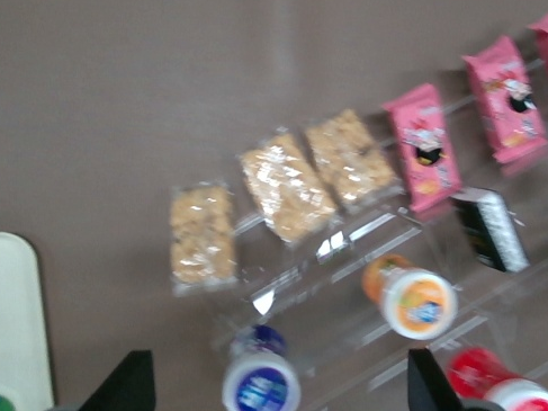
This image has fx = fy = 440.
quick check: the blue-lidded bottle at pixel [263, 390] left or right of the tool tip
Easy: left.
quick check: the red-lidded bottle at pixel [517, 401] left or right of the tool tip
Easy: right.
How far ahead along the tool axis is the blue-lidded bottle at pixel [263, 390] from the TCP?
About 165 mm, forward only.
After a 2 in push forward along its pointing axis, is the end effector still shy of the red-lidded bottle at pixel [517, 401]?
Yes
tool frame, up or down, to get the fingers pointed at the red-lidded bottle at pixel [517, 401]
In the gripper frame, pointing straight at the red-lidded bottle at pixel [517, 401] requires the gripper to move down.
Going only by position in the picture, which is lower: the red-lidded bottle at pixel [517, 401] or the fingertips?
The red-lidded bottle at pixel [517, 401] is lower in the picture.
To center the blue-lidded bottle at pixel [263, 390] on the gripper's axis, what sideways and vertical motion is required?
Move the gripper 28 mm to the left and 112 mm down.
